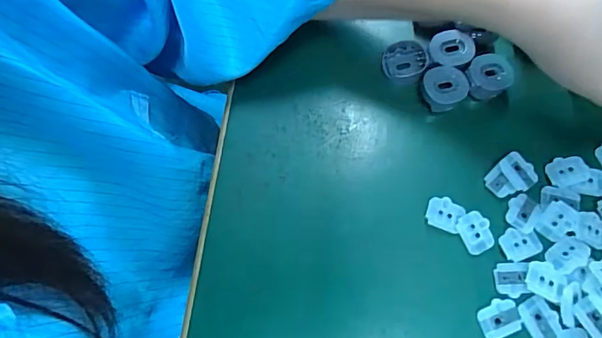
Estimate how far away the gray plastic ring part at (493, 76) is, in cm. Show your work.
Opposite edges: (466, 76), (514, 76)
True size: about 3.1 cm
Size in pixels = 514 - 466 = 48 px
Focal length: about 450 px
Distance from the camera = focal length * true size / size in pixels = 450 * 3.1 / 48 = 29.1 cm
